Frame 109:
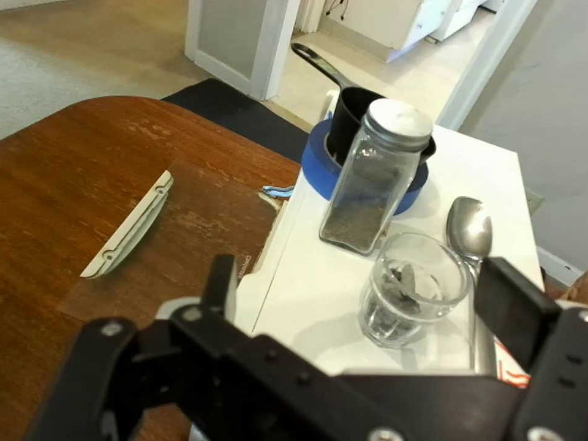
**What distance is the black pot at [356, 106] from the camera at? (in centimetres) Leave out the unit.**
38

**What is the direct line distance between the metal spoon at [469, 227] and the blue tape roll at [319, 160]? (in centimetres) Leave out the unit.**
13

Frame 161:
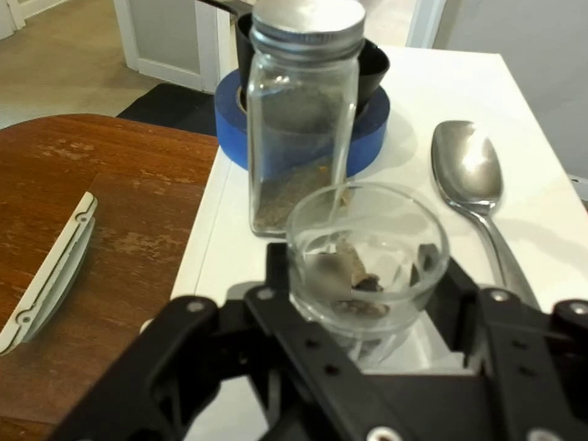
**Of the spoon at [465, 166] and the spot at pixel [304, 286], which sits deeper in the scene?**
spoon at [465, 166]

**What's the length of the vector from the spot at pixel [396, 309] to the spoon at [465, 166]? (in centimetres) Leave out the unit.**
14

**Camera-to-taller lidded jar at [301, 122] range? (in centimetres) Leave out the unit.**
18

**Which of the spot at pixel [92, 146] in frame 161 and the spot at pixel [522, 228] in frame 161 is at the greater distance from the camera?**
spot at pixel [92, 146] in frame 161

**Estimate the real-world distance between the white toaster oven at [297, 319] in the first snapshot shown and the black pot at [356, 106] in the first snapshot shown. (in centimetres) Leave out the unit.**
19

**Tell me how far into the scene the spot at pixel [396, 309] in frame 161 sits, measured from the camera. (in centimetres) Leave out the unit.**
14

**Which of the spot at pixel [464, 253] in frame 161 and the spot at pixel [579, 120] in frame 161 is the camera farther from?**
spot at pixel [579, 120] in frame 161

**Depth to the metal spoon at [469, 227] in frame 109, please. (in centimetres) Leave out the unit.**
37

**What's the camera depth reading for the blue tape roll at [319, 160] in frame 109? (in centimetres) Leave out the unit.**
37

